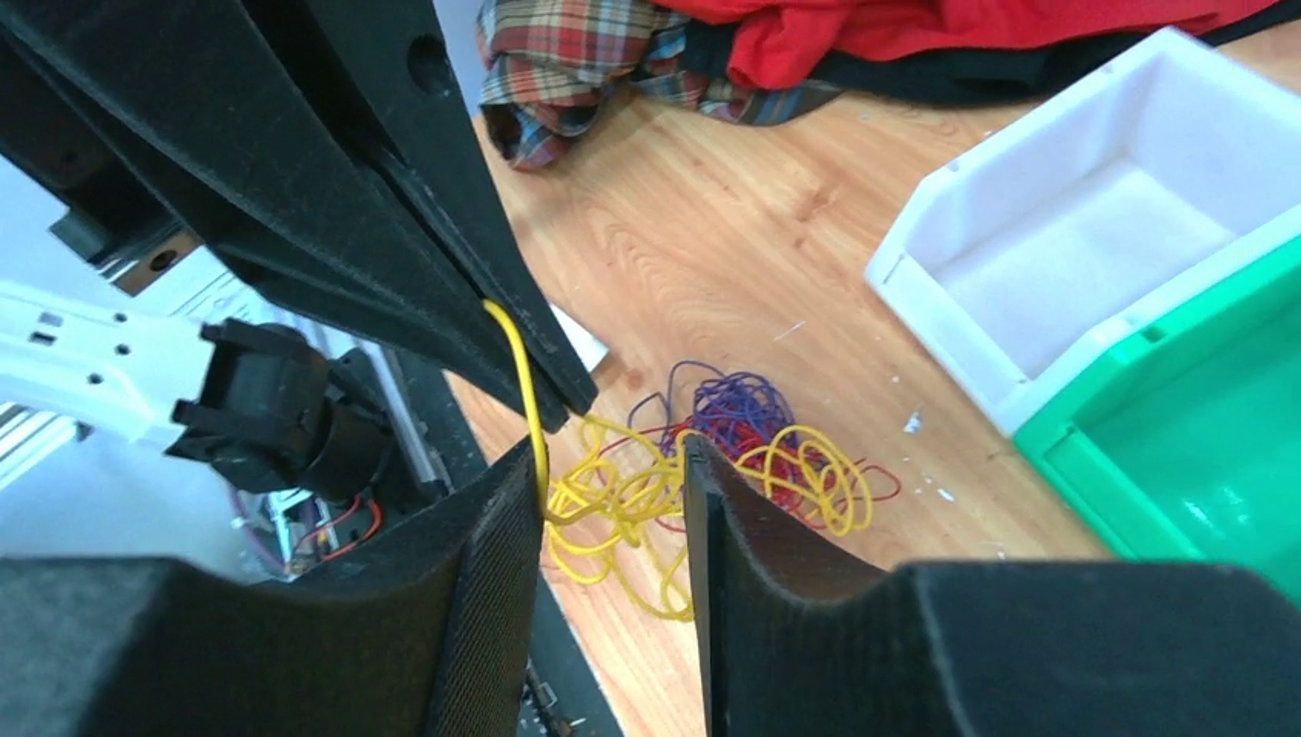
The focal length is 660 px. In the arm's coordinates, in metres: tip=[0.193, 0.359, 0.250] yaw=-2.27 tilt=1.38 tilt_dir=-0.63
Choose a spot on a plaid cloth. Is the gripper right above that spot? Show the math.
Plaid cloth: at (562, 46)
Spot straight below the gripper: (783, 608)
Error right in the image: about -0.108 m
Error up in the image: about 0.377 m
Image right, in the arm's axes = (cos(yaw), sin(yaw)) = (cos(-2.27), sin(-2.27)) = (-0.644, -0.765)
Image up, in the arm's axes = (-sin(yaw), cos(yaw)) = (0.765, -0.644)
Move = error right * image right + error up * image up = -0.108 * (-0.644, -0.765) + 0.377 * (0.765, -0.644) = (0.358, -0.160) m
Goal = tip + move = (0.193, 0.359) + (0.358, -0.160) = (0.551, 0.199) m
Distance to move = sqrt(0.358^2 + (-0.160)^2) = 0.392 m
Lined up (within 0.02 m)? 0.392 >= 0.02, so no
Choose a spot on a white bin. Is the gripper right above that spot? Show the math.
White bin: at (1126, 195)
Spot straight below the gripper: (783, 608)
Error right in the image: about 0.219 m
Error up in the image: about 0.213 m
Image right, in the arm's axes = (cos(yaw), sin(yaw)) = (cos(-2.27), sin(-2.27)) = (-0.644, -0.765)
Image up, in the arm's axes = (-sin(yaw), cos(yaw)) = (0.765, -0.644)
Move = error right * image right + error up * image up = 0.219 * (-0.644, -0.765) + 0.213 * (0.765, -0.644) = (0.022, -0.305) m
Goal = tip + move = (0.193, 0.359) + (0.022, -0.305) = (0.215, 0.054) m
Distance to move = sqrt(0.022^2 + (-0.305)^2) = 0.306 m
Lined up (within 0.02 m)? 0.306 >= 0.02, so no
